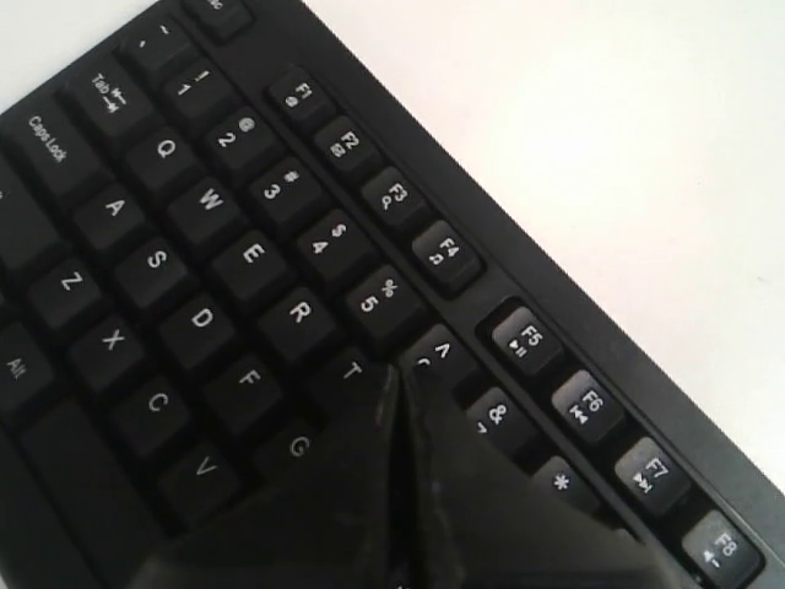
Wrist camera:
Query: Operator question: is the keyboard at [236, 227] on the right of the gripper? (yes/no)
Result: no
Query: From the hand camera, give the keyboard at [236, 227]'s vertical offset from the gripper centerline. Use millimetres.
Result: 31 mm up
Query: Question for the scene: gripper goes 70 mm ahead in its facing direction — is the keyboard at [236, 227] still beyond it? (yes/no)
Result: no
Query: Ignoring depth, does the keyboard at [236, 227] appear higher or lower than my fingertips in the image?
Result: higher
